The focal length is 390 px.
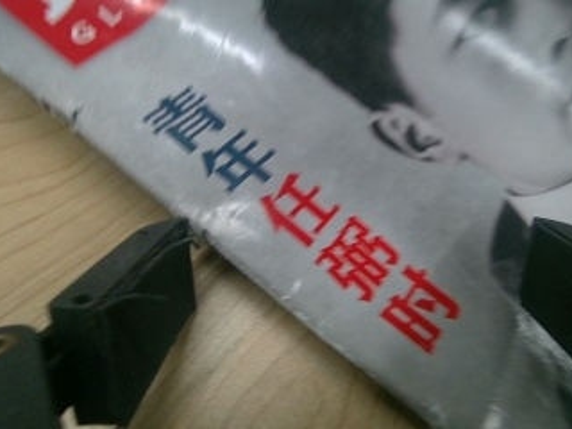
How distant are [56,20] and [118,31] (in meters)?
0.015

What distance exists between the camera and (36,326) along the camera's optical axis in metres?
0.097

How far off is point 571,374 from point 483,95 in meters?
0.089

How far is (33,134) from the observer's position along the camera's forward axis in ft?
0.410

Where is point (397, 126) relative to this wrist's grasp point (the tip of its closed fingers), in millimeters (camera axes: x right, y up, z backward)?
(16, 34, -4)

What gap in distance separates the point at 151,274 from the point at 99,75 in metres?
0.064

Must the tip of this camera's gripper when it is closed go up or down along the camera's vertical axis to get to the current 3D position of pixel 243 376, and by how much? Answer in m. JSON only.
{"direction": "down", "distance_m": 0.031}

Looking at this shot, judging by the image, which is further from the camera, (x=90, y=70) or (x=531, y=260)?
(x=90, y=70)

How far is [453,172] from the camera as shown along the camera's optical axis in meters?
0.108

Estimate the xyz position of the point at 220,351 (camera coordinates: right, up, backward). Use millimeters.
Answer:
(-16, -34, -96)

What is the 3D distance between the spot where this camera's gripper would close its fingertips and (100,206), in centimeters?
7.1

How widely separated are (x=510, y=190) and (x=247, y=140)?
0.075 metres

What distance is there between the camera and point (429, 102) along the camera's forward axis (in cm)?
12.3

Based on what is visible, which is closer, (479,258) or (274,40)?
(479,258)

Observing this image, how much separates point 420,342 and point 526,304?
0.080 feet

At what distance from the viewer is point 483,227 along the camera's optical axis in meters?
0.099

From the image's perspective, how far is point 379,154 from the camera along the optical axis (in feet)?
0.357

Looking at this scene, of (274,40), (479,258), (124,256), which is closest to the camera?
(124,256)

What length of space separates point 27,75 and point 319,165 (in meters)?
0.079

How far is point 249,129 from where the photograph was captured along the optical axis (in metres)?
0.106

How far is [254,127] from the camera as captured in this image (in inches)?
4.21

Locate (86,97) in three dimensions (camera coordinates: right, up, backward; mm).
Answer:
(-51, 30, -103)

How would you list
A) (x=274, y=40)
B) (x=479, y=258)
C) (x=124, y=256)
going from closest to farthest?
(x=124, y=256) < (x=479, y=258) < (x=274, y=40)

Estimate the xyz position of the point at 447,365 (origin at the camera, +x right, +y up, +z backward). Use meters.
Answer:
(0.035, -0.033, -0.082)

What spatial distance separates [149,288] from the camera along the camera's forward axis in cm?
7.0

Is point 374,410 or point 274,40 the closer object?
point 374,410

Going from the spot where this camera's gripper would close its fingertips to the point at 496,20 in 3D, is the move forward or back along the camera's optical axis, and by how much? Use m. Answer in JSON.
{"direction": "forward", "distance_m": 0.025}
